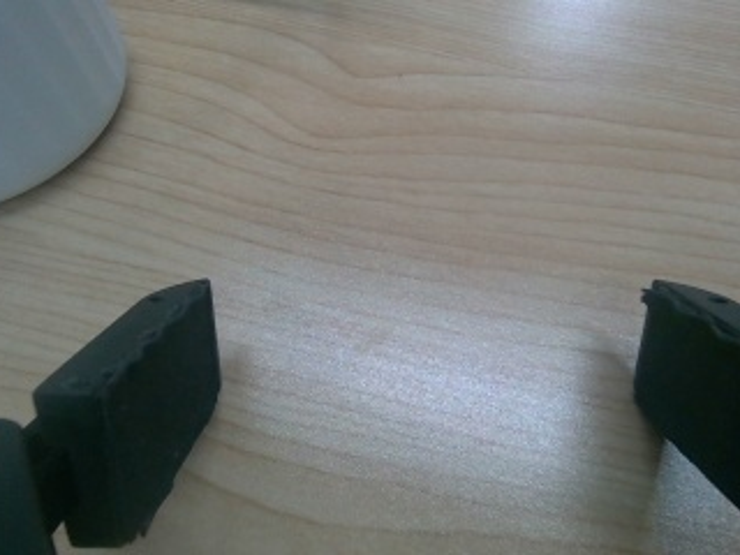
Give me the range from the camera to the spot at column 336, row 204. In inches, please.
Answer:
The depth is 4.9 in.
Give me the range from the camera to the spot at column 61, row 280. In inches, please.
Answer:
The depth is 4.5 in.
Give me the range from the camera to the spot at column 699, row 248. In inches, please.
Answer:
The depth is 4.5 in.
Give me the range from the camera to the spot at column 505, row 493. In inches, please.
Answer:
The depth is 3.6 in.
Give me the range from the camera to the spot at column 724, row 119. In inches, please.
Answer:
The depth is 5.3 in.
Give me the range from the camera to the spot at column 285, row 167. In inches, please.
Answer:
The depth is 5.1 in.
